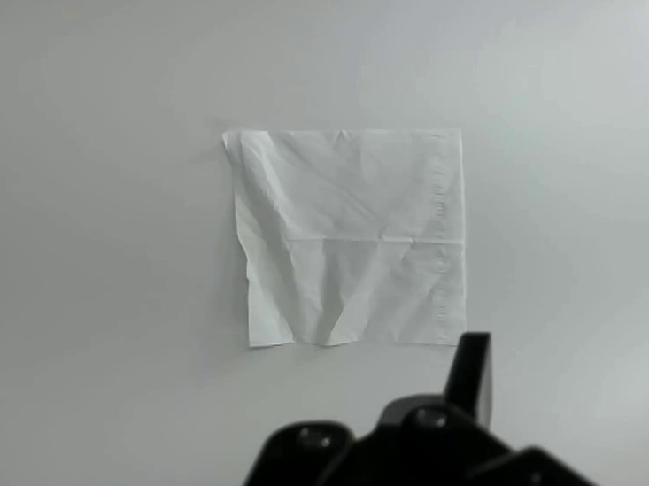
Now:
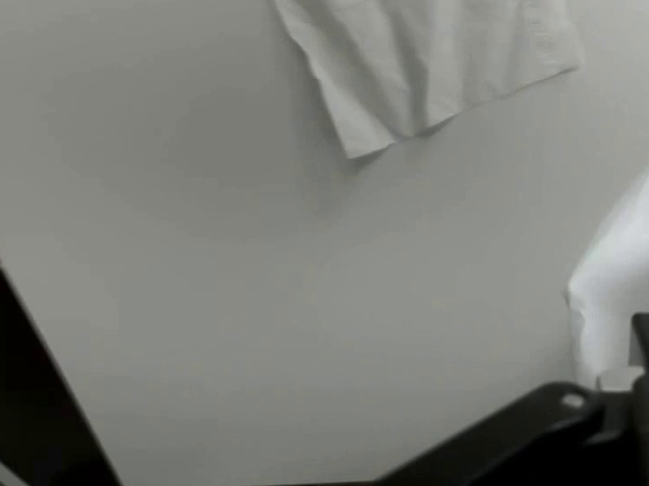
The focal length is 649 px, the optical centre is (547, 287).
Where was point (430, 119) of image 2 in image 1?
[331, 340]
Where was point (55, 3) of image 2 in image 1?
[26, 128]
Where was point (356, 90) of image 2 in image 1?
[277, 296]
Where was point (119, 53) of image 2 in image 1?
[70, 187]
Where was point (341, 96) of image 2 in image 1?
[262, 296]
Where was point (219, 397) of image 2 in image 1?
[29, 484]
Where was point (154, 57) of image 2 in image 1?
[103, 204]
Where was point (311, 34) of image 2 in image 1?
[256, 244]
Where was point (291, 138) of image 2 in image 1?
[204, 307]
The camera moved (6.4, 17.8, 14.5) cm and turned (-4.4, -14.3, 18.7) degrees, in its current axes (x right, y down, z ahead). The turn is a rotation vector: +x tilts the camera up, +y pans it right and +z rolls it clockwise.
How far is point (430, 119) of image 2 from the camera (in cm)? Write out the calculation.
Same point in image 1: (331, 340)
Lens distortion: small
With the camera's turn undone = (331, 340) rotated by (4.4, 14.3, -18.7) degrees = (517, 327)
Parallax in y = 327 - 119 = 208 px
Pixels from centre = 327 - 287 = 40 px
Depth = (focal length · move down - pixels from centre · move ahead) / parallax = (649 · 17.8 - 40 · 14.5) / 208 = (11552.2 - 580) / 208 = 10972.2 / 208 = 52.8 cm
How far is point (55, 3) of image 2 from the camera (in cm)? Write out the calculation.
Same point in image 1: (26, 128)
Lens distortion: small
With the camera's turn undone = (26, 128) rotated by (4.4, 14.3, -18.7) degrees = (220, 232)
Parallax in y = 232 - 3 = 229 px
Pixels from centre = 232 - 287 = -55 px
Depth = (focal length · move down - pixels from centre · move ahead) / parallax = (649 · 17.8 - (-55) · 14.5) / 229 = (11552.2 - (-797.5)) / 229 = 12349.7 / 229 = 53.9 cm
